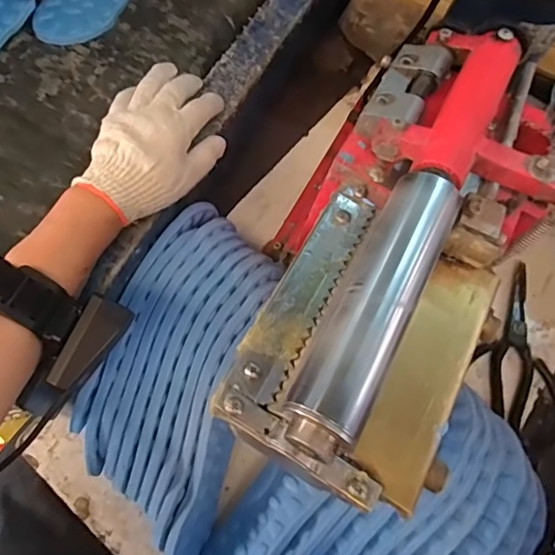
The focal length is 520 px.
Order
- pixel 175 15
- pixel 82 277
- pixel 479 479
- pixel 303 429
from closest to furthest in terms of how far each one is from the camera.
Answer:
pixel 303 429 → pixel 82 277 → pixel 479 479 → pixel 175 15

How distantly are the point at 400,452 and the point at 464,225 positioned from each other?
5.64 inches

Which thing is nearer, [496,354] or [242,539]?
[242,539]

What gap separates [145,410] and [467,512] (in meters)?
0.273

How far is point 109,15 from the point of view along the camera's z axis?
50.4cm

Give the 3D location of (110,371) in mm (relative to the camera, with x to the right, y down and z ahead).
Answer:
(-142, 77, 434)

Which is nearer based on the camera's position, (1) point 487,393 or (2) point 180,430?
(2) point 180,430

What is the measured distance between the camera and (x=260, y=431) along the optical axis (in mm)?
293

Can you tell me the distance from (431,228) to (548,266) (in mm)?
358

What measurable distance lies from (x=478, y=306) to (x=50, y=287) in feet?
0.921

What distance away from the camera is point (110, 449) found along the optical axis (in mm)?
417

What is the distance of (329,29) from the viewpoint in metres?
0.658

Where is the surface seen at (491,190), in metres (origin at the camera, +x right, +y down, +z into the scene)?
(0.141, -0.060, 0.357)

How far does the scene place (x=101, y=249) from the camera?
0.384m

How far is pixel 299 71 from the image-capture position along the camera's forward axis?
63.4 centimetres

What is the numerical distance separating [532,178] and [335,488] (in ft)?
0.697

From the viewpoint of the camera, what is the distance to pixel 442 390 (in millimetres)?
322

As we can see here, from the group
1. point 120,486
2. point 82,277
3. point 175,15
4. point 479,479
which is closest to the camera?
point 82,277

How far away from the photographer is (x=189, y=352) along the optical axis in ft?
1.452

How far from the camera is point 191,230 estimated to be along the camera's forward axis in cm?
47.6

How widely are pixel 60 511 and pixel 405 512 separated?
12.74 inches

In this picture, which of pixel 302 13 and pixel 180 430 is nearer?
pixel 180 430

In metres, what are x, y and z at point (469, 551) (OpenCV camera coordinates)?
(0.148, 0.214, 0.453)
